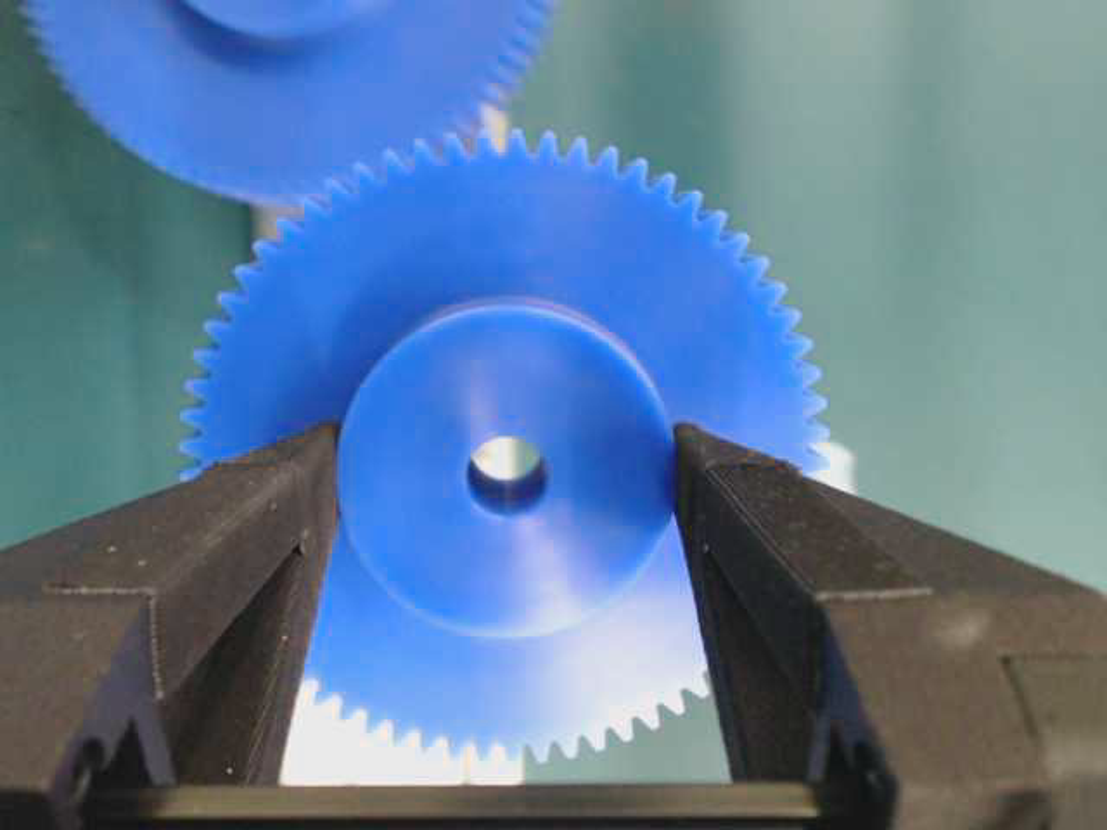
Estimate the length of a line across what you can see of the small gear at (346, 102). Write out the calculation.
Physical size ≈ 10.1 cm
Edge pixels: (78, 102), (502, 102)
Apparent size = 502 − 78 = 424 px
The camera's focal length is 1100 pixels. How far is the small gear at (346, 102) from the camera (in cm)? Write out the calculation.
Depth = focal length × physical size ÷ apparent size = 1100 × 10.1 ÷ 424 = 26.2 cm
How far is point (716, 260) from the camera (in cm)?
16.5
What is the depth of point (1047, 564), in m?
0.30
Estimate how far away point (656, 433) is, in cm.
15.5
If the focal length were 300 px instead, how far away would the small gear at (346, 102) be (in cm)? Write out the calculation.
Depth = focal length × physical size ÷ apparent size = 300 × 10.1 ÷ 424 = 7.1 cm
